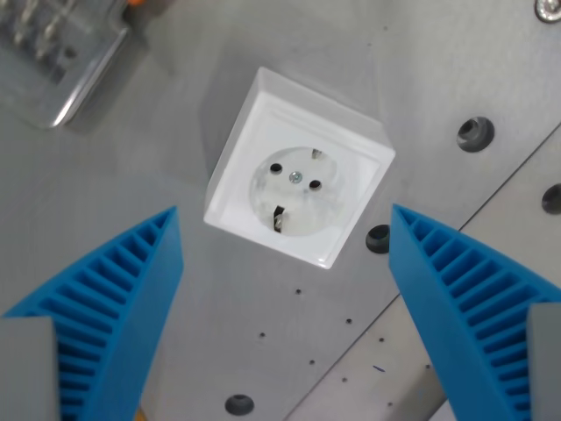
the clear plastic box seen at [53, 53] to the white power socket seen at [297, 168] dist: 11.3cm
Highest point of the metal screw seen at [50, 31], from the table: 1.8cm
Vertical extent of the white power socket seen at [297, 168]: 5.1cm
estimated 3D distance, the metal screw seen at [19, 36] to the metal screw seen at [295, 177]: 12.7cm
